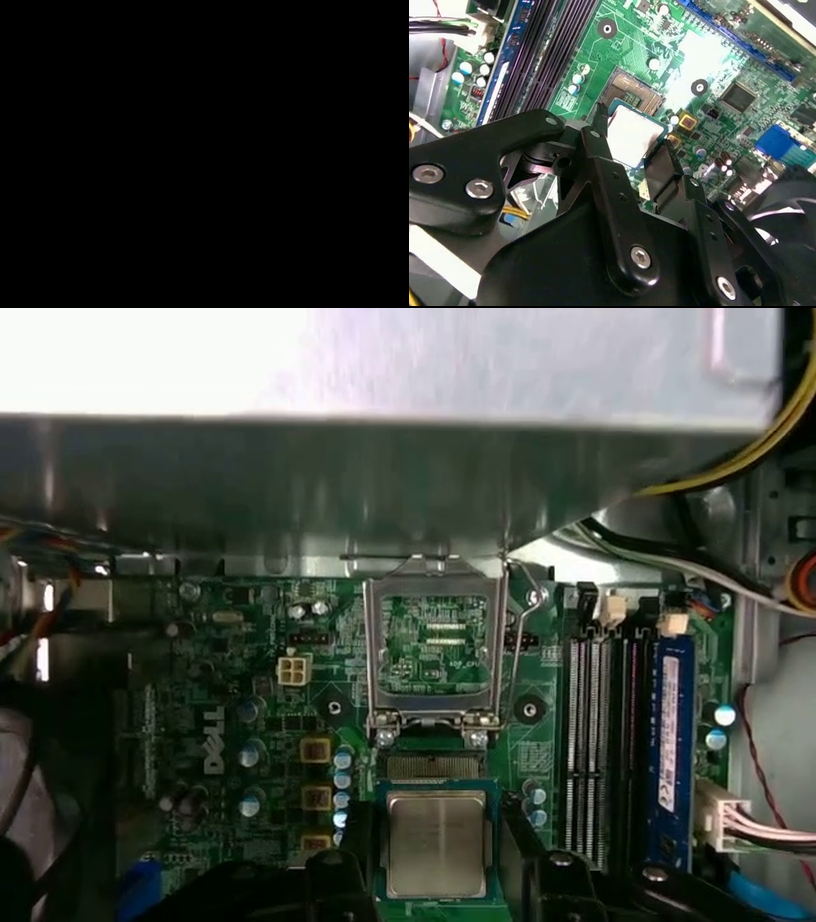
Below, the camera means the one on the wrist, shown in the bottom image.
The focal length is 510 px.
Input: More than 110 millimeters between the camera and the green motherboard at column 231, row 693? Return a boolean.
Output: true
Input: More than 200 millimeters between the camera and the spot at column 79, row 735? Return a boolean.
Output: false
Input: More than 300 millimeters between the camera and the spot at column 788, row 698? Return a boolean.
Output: false
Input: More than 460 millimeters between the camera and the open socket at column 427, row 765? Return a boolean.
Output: false
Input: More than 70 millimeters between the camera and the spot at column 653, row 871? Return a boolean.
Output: true
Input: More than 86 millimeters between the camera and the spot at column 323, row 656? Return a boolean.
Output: true
